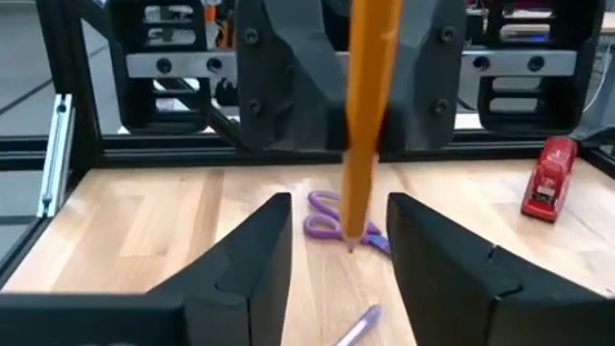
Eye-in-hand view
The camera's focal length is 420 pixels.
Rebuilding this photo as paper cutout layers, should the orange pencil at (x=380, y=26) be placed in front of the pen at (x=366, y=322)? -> Yes
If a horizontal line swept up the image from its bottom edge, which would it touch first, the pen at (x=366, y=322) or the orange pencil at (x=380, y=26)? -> The pen
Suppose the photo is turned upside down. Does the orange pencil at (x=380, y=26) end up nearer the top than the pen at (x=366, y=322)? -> No
